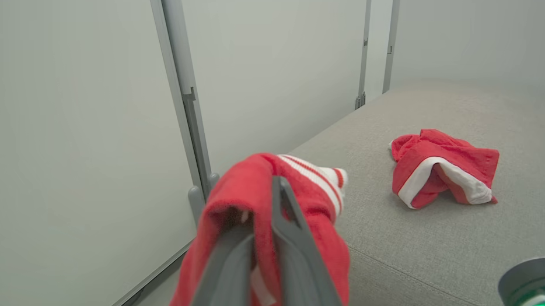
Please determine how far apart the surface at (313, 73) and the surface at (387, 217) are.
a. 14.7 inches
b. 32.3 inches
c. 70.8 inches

b

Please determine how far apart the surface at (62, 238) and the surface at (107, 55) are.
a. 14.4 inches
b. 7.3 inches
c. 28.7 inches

a

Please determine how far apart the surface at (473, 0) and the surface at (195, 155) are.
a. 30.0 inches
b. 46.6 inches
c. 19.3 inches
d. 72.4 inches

b

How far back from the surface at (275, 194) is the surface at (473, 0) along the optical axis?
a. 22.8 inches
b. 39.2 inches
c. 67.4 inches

b

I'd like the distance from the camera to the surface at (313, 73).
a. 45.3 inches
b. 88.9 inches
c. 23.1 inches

a

